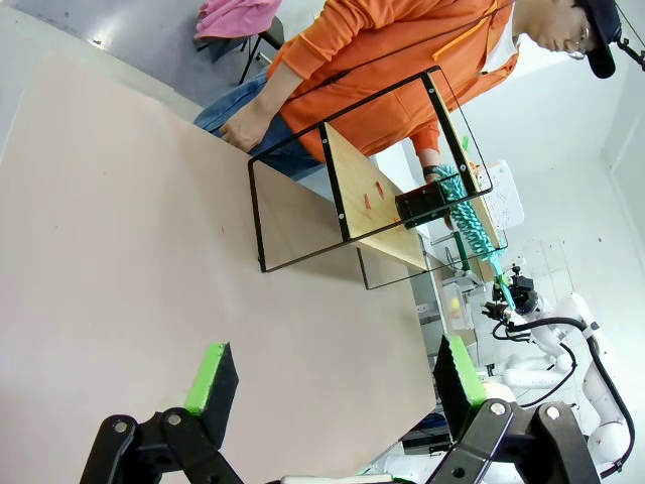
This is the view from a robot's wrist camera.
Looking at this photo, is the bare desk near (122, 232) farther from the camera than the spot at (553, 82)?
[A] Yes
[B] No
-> B
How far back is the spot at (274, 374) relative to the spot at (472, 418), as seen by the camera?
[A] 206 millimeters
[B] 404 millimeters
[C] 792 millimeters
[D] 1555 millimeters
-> B
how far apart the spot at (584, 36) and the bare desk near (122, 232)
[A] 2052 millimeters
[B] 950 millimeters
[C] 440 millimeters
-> B
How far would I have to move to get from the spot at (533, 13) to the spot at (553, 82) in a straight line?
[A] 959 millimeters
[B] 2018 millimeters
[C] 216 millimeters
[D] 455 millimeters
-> B
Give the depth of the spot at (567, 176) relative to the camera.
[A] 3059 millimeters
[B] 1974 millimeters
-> A
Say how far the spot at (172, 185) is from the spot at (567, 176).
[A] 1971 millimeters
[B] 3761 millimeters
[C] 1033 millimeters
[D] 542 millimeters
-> B
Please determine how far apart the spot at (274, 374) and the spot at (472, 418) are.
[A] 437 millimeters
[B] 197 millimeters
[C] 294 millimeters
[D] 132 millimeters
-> A
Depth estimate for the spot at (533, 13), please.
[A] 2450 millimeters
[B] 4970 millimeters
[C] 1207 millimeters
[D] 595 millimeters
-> D
